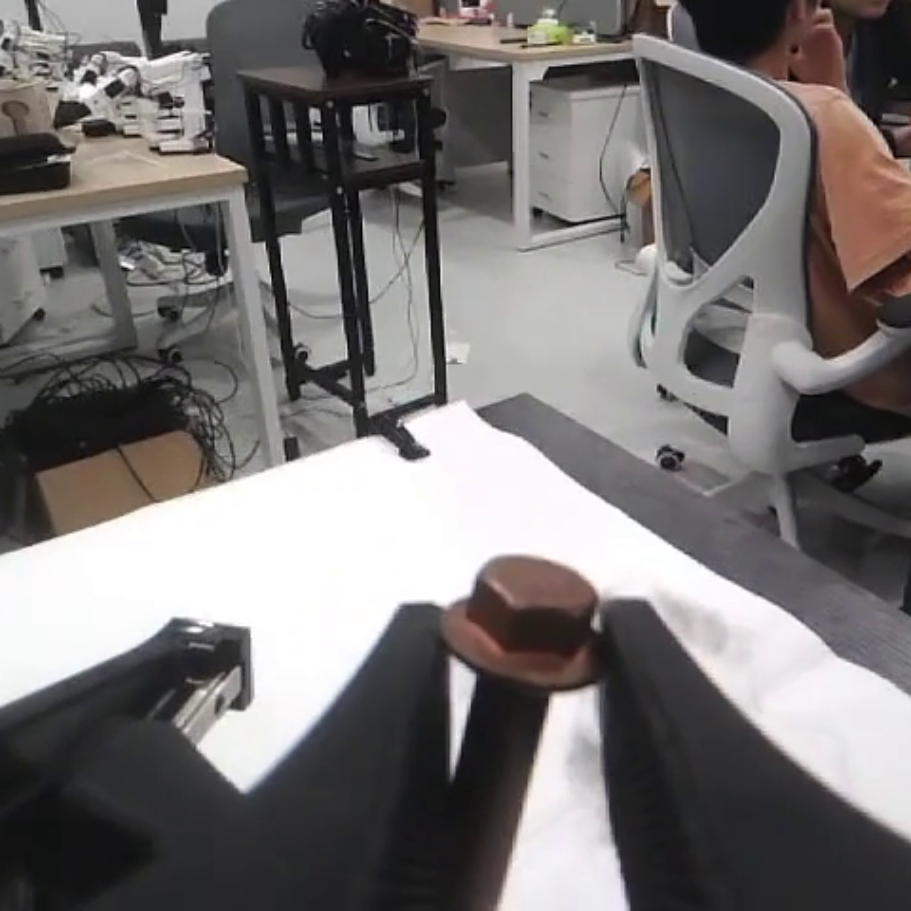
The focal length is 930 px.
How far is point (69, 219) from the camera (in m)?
1.655
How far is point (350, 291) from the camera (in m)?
2.209
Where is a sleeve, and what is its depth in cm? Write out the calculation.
Pixel: (883, 213)
Edge pixels: (816, 136), (904, 255)
Span in pixels = sqrt((904 - 816)^2 + (255 - 136)^2) = 148 px
Actual span ≈ 19.4 cm
Depth = focal length * actual span / span in pixels = 930 * 19.4 / 148 = 121.9 cm
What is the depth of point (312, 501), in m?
0.723
